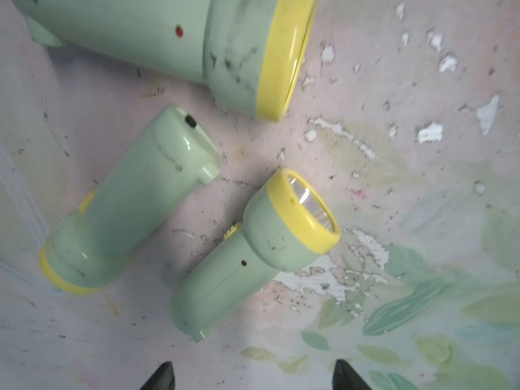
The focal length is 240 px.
fingertips to the pale green plastic flashlight at <169, 162> - 9.0 centimetres
